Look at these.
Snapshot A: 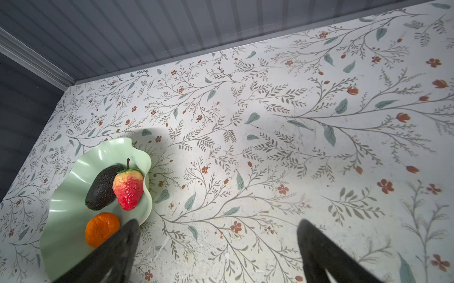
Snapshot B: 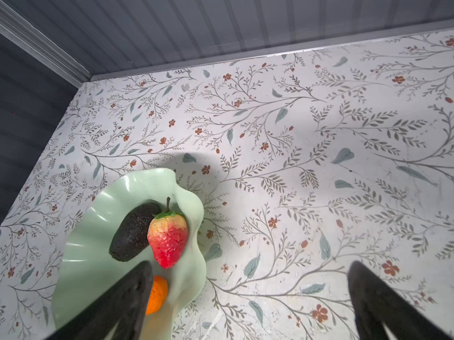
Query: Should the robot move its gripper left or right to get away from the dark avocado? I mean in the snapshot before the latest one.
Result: right
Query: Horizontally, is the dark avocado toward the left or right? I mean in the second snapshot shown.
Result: left
